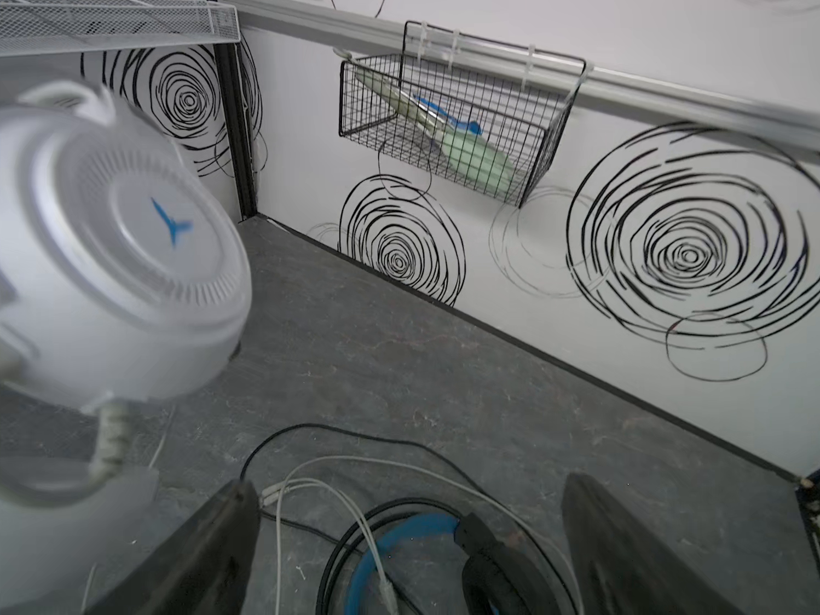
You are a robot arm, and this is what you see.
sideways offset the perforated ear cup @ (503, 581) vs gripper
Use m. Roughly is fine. right 0.09 m
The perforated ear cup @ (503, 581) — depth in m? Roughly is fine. 0.32 m
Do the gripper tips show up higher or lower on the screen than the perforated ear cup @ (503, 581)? higher
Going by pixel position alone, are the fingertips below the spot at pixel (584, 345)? yes
